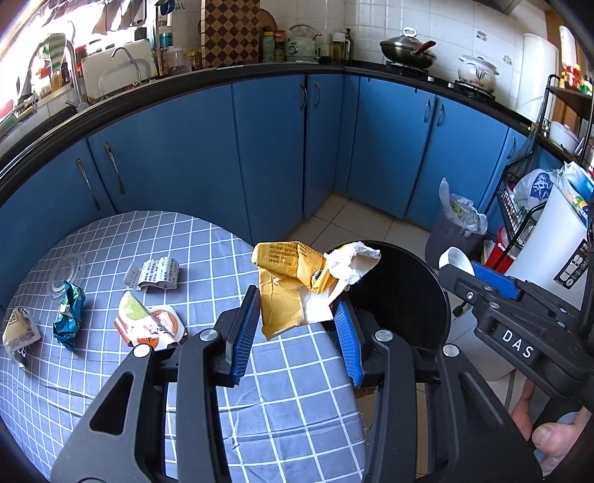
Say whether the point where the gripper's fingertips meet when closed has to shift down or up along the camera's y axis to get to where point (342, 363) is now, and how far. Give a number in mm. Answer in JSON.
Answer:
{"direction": "down", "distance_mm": 68}

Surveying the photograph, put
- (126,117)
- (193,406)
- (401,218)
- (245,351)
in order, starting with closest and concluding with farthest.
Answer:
(193,406)
(245,351)
(126,117)
(401,218)

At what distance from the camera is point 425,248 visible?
3.624 ft

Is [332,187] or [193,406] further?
[332,187]

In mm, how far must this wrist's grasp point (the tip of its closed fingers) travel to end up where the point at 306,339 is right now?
72

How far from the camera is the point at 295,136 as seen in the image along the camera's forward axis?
32.37 inches

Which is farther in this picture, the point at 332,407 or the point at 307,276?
the point at 332,407

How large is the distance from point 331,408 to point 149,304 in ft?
0.653

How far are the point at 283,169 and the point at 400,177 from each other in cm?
63.3

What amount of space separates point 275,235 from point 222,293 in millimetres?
799

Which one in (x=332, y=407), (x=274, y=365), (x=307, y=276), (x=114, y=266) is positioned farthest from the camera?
(x=114, y=266)

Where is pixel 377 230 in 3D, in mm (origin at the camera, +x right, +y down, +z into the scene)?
(441, -45, 1198)

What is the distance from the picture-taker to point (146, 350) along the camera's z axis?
0.061 meters

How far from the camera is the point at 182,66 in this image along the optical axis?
0.666 meters

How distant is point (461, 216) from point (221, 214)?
96.1 cm

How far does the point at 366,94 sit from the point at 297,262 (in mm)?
1118

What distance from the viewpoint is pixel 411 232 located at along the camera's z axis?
3.910ft

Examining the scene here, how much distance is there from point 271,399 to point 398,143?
3.749 ft

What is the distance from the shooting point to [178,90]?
0.373 metres

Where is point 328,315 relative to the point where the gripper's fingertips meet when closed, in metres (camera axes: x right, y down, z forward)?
(0.016, 0.002, -0.025)

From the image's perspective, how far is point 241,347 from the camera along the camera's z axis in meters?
0.076

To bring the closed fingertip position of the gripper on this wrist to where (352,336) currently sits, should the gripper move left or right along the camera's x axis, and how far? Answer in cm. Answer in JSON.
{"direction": "right", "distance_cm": 2.1}

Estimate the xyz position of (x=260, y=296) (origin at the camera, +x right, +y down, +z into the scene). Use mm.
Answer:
(-18, 29, 113)

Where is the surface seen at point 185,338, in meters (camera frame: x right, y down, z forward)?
(-0.099, 0.089, 0.174)

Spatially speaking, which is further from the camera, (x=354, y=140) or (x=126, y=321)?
(x=354, y=140)

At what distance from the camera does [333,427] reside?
126 mm

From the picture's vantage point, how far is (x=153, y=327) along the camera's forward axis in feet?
0.469
